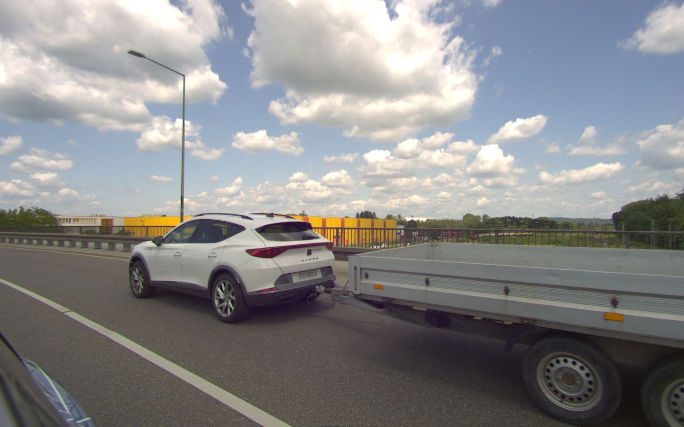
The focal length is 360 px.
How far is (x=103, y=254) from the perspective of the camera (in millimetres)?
14404

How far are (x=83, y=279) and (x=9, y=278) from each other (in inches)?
85.8

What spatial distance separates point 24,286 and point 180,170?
10349mm

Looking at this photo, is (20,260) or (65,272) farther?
(20,260)

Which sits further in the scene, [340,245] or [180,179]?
[180,179]

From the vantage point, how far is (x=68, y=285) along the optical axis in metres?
8.00

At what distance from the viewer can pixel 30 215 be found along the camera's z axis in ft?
219

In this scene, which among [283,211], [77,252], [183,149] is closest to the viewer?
[283,211]

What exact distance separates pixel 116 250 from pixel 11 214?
72.8 metres

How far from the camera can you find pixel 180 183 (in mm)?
17680

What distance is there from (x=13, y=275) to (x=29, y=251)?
1061 cm

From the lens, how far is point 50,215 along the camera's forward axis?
70387 millimetres

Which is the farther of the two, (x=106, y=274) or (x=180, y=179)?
(x=180, y=179)

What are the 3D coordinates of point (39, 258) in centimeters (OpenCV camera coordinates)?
(-1179, 178, 1407)

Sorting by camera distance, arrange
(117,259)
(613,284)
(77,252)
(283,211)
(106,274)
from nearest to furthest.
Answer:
(613,284), (283,211), (106,274), (117,259), (77,252)

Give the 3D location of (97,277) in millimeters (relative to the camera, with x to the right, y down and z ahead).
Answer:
(-6038, 1611, 8980)

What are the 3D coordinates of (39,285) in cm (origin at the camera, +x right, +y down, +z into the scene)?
(-675, 161, 808)

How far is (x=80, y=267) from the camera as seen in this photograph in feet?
36.8

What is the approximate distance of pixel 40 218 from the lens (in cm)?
6520

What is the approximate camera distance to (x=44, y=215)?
6752 centimetres

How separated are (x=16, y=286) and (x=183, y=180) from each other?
10276 millimetres

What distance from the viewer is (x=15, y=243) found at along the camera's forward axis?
2348 centimetres

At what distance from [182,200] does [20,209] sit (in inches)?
2781
